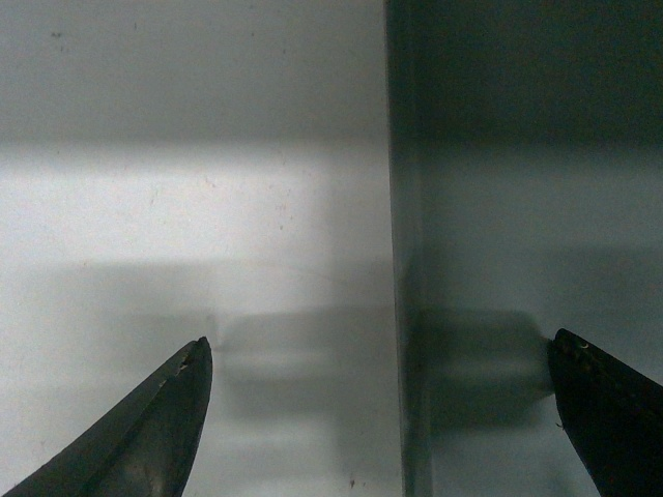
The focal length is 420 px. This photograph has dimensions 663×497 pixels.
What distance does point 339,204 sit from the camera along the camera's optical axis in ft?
0.362

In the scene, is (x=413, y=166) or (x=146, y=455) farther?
(x=413, y=166)

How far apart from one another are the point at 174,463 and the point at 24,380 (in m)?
0.057

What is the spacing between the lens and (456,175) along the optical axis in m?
0.108

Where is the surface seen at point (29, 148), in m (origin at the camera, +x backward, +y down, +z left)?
(-0.112, -0.030, 0.084)

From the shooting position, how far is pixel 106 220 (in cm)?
11.1

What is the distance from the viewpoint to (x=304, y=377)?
0.352 feet

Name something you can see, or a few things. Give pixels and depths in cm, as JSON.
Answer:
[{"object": "tray floor", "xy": [518, 207], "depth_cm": 10.8}, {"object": "shelf", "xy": [188, 207], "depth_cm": 11.1}]

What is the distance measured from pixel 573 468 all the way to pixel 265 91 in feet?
0.409

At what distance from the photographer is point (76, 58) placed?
113mm

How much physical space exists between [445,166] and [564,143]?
3.2cm

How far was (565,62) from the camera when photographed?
0.361 ft

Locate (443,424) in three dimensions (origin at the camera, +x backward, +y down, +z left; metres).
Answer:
(-0.105, 0.042, -0.025)

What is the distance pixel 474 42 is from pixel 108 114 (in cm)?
9.9

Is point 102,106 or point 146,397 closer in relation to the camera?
point 146,397

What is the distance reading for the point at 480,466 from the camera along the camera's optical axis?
0.105 metres

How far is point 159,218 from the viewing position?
0.364 feet
